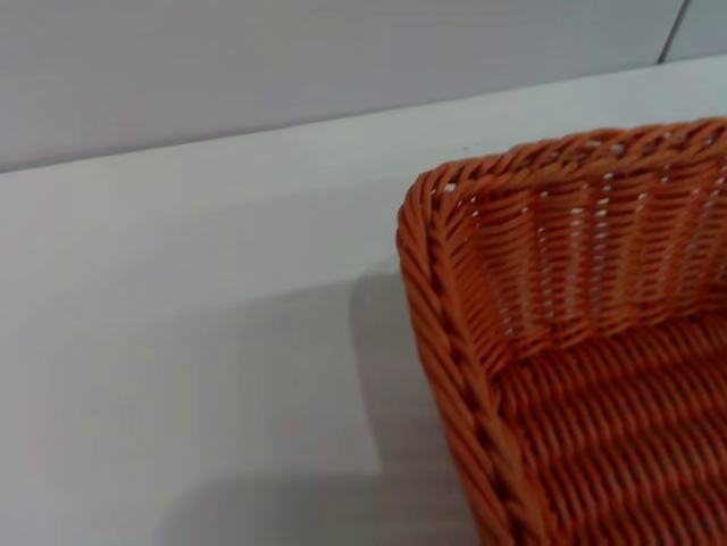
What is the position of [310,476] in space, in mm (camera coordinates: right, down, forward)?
(-21, 95, 330)

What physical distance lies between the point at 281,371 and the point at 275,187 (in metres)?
0.13

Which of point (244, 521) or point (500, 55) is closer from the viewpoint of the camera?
point (244, 521)

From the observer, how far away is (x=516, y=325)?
1.209 feet

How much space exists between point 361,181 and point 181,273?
12.7cm

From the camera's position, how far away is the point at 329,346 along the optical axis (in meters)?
0.37

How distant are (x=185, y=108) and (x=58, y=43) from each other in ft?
0.25

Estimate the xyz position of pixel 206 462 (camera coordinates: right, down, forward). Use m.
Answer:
(-0.072, 0.089, 0.333)

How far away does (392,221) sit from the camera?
0.42 meters

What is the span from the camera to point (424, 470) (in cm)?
33.1

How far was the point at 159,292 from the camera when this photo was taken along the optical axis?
0.39 meters

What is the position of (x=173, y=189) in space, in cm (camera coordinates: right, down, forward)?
(-11.4, -5.4, 43.4)

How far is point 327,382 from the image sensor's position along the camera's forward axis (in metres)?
0.36

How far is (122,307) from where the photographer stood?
0.39 metres

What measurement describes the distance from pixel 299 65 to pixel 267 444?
0.720 ft

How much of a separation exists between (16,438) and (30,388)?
0.089 feet

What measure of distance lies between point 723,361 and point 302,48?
286mm

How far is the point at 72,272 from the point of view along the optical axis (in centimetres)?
40.0

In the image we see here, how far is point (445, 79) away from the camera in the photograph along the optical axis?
0.46 metres

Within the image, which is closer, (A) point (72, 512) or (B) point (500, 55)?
(A) point (72, 512)
